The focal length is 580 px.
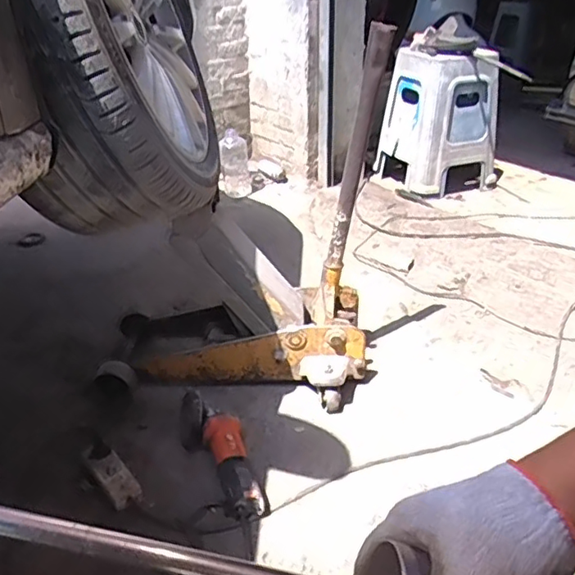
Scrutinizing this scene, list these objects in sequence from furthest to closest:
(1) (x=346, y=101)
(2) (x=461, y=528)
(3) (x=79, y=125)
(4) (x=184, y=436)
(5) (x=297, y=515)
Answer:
(1) (x=346, y=101) → (4) (x=184, y=436) → (5) (x=297, y=515) → (3) (x=79, y=125) → (2) (x=461, y=528)

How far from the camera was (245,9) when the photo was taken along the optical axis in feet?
7.80

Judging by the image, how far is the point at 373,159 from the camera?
2476 mm

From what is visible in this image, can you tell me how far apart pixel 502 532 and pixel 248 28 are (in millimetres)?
2447

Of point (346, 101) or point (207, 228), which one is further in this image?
point (346, 101)

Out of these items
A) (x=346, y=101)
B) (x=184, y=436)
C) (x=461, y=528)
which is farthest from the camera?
(x=346, y=101)

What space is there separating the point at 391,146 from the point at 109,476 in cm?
178.6

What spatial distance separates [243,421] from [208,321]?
0.866 ft

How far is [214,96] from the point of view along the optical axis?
2.37 m

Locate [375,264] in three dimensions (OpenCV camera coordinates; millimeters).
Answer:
(260, -69, 1707)

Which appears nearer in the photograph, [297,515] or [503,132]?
[297,515]

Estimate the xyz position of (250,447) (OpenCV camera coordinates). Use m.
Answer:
(-0.071, 0.303, 1.095)

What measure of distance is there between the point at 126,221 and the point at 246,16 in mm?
1801

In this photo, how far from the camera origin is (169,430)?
1128 mm

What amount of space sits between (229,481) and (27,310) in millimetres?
931

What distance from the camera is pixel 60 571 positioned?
883mm

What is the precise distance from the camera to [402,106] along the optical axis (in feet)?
7.39

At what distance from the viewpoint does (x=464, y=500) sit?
0.32 m

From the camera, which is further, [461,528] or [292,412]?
[292,412]

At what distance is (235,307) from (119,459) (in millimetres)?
360

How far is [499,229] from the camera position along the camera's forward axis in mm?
1877

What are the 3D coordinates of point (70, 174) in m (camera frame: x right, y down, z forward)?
(-0.299, -0.156, 0.798)

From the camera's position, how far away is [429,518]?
324mm
